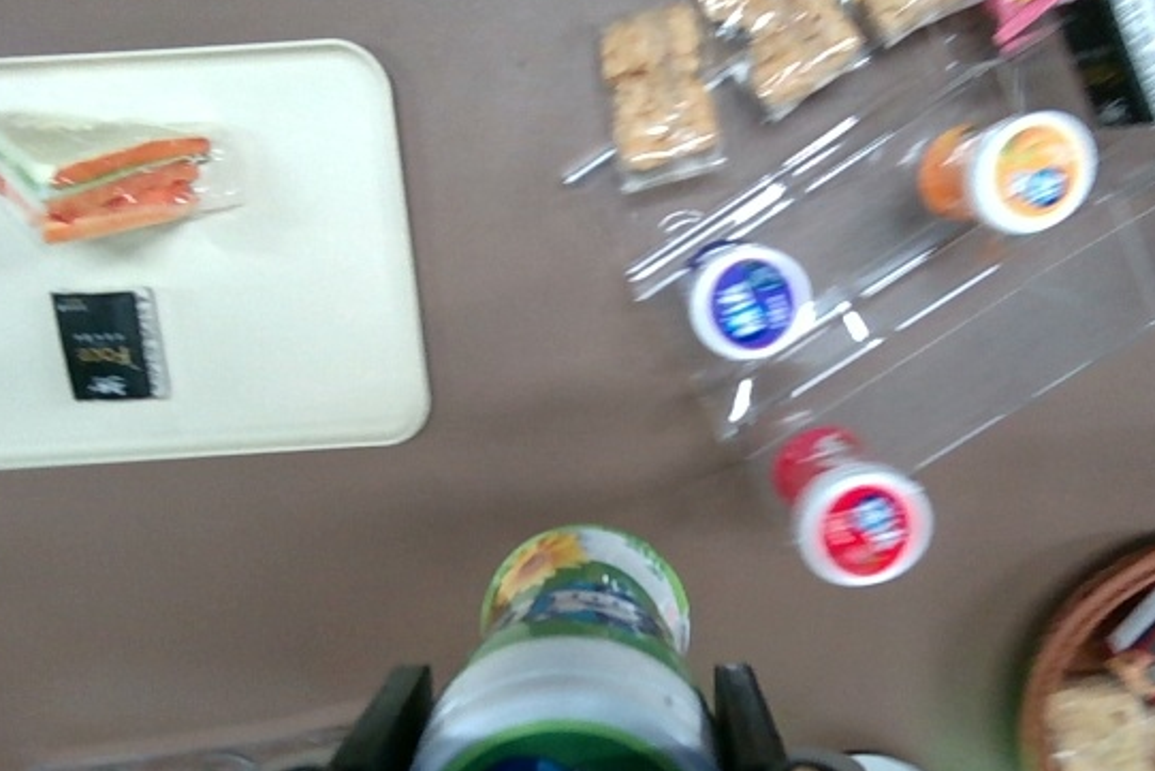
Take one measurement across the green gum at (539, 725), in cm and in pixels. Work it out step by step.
True size ≈ 4.4 cm
Edges: (428, 725), (709, 725)
Apparent size = 709 - 428 = 281 px
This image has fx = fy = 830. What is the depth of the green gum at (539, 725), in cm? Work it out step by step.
Depth = focal length × true size / apparent size = 830 × 4.4 / 281 = 13.0 cm
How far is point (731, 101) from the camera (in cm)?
52.9
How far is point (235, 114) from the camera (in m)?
0.529
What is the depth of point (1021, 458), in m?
0.607
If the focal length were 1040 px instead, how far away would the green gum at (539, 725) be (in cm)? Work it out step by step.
Depth = focal length × true size / apparent size = 1040 × 4.4 / 281 = 16.3 cm
